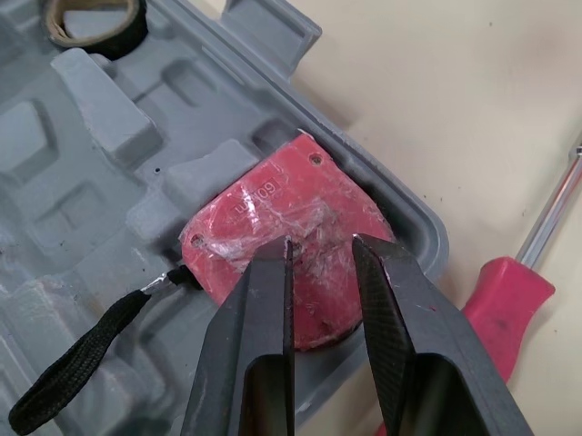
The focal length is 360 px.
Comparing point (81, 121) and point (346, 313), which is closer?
point (346, 313)

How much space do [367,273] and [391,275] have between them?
0.053 ft

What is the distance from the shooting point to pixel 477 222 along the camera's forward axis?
0.116 metres

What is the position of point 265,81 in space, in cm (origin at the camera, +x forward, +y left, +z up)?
(12.3, 1.0, 4.8)

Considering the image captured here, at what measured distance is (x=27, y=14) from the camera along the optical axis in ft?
0.472

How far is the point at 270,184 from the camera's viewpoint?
10.9 centimetres

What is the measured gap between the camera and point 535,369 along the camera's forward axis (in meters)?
0.102

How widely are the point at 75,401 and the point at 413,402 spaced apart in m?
0.087

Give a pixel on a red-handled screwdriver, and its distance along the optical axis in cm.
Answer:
[505, 301], 9.7 cm

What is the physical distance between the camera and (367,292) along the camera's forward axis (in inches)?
3.38

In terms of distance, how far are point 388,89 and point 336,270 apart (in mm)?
74

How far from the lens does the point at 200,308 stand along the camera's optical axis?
0.353ft

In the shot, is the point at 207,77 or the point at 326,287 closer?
the point at 326,287

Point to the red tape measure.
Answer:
[265, 213]

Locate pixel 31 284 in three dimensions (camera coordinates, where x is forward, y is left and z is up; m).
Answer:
(0.107, 0.080, -0.020)

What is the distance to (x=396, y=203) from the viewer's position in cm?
11.0

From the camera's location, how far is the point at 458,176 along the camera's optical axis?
121 millimetres

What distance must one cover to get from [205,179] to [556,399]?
4.72 inches
